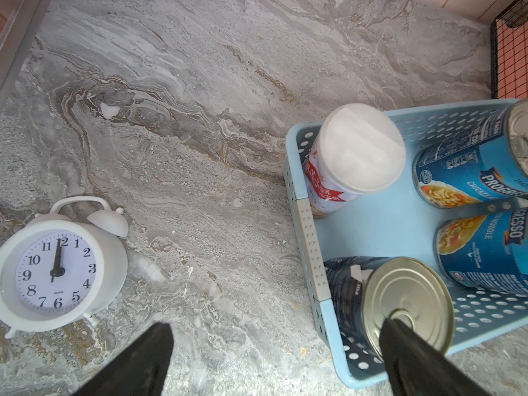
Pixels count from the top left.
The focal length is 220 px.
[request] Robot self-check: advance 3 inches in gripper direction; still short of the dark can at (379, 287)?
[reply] No
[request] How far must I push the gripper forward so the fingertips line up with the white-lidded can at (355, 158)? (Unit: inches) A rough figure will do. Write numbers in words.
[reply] Four inches
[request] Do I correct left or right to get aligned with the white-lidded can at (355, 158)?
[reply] Right
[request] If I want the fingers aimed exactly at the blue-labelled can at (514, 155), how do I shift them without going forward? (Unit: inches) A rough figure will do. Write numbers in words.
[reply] Right: eight inches / up: one inch
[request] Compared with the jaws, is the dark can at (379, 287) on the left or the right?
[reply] Right
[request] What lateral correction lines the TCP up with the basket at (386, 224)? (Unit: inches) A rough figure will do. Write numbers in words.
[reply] Right: six inches
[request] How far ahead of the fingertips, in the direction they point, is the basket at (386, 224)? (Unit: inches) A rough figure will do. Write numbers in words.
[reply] Seven inches
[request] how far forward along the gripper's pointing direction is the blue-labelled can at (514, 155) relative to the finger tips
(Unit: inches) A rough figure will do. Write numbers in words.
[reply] Five inches
